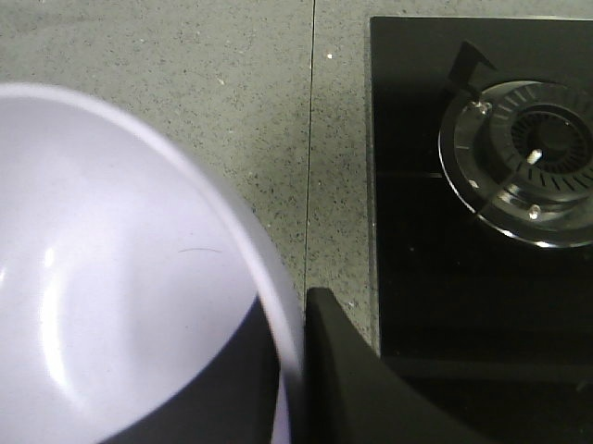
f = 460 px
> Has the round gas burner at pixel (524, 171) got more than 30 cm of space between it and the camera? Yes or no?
Yes.
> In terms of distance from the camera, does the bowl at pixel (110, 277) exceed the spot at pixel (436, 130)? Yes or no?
No.
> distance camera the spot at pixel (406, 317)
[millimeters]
366 mm.
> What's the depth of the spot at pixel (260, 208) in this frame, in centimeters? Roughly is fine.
41 cm.
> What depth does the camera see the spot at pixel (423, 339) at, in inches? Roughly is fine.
14 in.
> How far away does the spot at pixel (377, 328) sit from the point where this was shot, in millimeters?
364 mm.
